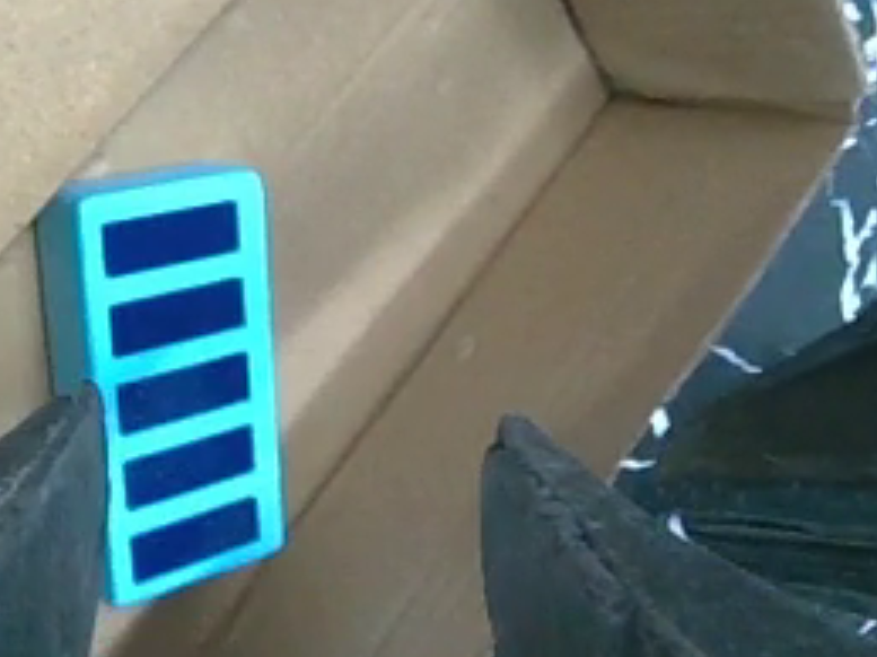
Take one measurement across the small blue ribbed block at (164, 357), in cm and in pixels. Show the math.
Physical size ≈ 5.8 cm
Opposite edges: (147, 175), (186, 583)
Size in pixels = √((186 - 147)² + (583 - 175)²) = 410 px
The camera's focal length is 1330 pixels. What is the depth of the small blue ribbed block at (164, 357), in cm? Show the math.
Depth = focal length × physical size / size in pixels = 1330 × 5.8 / 410 = 18.8 cm
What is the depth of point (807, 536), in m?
0.145
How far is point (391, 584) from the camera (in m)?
0.199
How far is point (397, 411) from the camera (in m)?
0.223
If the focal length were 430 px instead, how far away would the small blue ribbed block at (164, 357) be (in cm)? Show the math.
Depth = focal length × physical size / size in pixels = 430 × 5.8 / 410 = 6.1 cm
